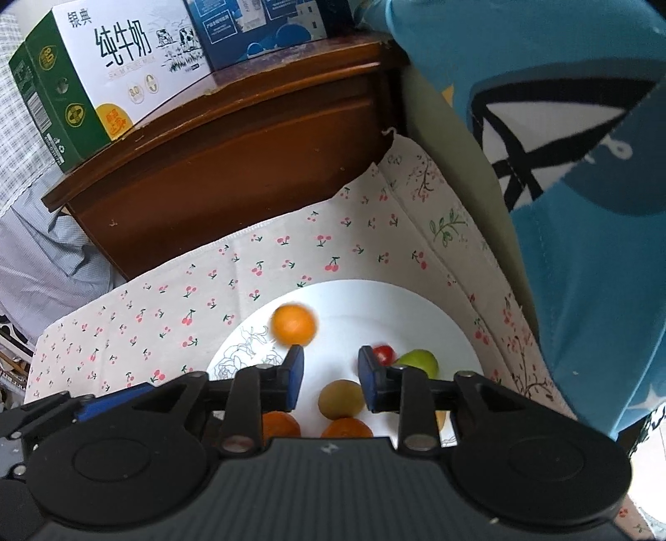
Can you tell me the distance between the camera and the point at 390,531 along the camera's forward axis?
0.034m

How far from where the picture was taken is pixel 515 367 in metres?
0.148

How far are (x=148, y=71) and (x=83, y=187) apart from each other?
179mm

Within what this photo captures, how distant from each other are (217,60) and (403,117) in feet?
1.255

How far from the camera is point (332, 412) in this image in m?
0.179

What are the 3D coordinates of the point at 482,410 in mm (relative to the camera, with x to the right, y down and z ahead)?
(38, 32, 65)

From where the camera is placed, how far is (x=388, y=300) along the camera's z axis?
236 millimetres

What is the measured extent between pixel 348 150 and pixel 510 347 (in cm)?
25.4

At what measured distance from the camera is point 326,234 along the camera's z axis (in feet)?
1.039

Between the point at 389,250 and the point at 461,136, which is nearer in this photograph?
the point at 461,136

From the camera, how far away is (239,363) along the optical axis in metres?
0.233

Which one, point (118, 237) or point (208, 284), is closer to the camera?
point (208, 284)

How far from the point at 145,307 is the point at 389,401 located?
32.0 cm

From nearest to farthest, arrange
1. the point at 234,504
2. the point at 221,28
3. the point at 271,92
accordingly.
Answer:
the point at 234,504 → the point at 271,92 → the point at 221,28

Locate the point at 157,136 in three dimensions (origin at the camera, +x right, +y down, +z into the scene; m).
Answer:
(-0.179, -0.149, 0.261)

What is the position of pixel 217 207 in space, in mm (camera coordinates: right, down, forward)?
(-138, -89, 356)

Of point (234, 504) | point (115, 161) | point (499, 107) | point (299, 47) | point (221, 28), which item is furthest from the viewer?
point (221, 28)

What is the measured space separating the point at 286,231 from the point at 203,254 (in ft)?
0.347

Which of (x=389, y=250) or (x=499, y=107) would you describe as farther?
(x=389, y=250)

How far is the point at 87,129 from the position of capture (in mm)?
236

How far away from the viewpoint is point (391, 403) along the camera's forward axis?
0.095m

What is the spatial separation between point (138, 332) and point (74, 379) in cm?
12.9

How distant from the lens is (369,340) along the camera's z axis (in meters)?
0.226
